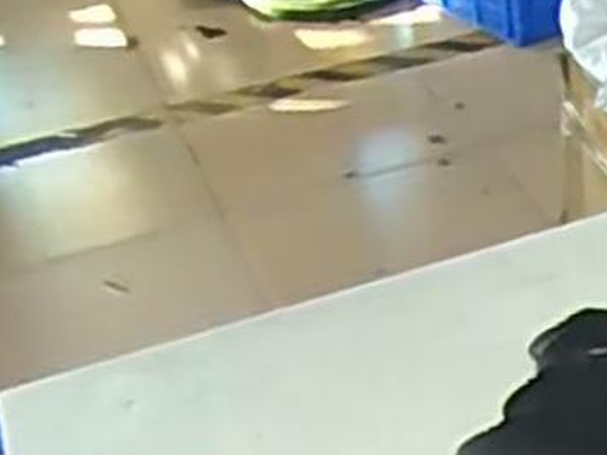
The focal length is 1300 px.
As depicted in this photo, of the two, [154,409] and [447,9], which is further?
[447,9]

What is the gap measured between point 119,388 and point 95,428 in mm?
24

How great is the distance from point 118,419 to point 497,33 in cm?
228.6

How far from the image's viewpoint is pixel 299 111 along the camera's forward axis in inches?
104.05

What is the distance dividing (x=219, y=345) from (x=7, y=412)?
10.4cm

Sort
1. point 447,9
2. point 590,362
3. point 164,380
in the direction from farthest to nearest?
point 447,9
point 164,380
point 590,362

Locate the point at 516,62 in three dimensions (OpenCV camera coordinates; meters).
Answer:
(0.430, -0.332, 2.627)

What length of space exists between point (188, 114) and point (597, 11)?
1506 millimetres

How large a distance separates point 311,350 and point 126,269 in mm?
1574

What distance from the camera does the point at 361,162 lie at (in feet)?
7.980

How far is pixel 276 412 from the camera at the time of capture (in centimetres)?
59.8

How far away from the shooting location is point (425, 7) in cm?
294.1

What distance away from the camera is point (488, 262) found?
67.3 centimetres

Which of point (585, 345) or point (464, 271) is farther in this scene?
point (464, 271)

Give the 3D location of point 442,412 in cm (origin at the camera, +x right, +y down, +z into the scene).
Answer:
(6.1, 8.1, 56.4)

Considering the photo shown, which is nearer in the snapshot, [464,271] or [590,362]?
[590,362]

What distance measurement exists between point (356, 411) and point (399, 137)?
191.0 cm

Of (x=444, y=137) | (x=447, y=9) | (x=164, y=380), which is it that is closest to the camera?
(x=164, y=380)

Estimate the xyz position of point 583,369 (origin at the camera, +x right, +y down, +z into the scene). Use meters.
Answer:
(0.124, 0.063, 0.564)

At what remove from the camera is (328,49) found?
9.667ft

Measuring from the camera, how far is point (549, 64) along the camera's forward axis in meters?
2.527

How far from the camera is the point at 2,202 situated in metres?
2.432

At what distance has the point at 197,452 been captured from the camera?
59.2cm
